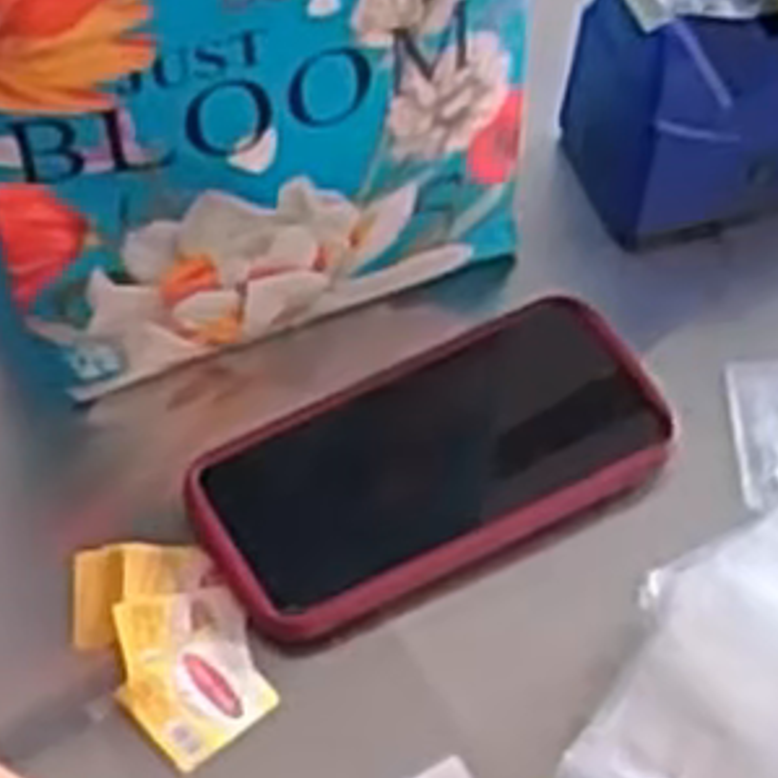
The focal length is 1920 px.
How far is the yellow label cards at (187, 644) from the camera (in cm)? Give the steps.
Endpoints: (79, 551), (229, 748)
Real span ≈ 8.7 cm
Span in pixels = sqrt((229 - 79)^2 + (748 - 551)^2) = 248 px
Distance from the camera = focal length * real span / span in pixels = 1920 * 8.7 / 248 = 67.4 cm
